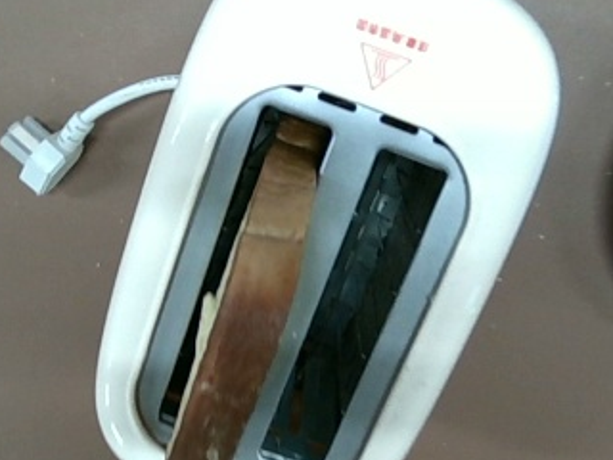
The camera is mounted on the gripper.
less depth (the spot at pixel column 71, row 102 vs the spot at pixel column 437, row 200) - The spot at pixel column 437, row 200
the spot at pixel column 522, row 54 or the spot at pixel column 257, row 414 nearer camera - The spot at pixel column 522, row 54
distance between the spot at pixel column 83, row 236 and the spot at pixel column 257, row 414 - 20.0 centimetres
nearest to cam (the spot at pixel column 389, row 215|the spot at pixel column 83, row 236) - The spot at pixel column 389, row 215
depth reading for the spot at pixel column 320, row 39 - 24.0 centimetres
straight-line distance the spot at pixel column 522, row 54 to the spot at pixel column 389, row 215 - 7.1 centimetres
